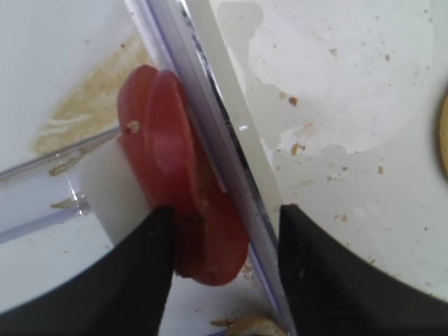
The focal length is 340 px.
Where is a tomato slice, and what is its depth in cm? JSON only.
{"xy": [162, 146], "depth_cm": 11.0}
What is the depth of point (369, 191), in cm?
17.4
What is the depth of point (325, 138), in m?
0.164
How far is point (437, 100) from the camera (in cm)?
15.8
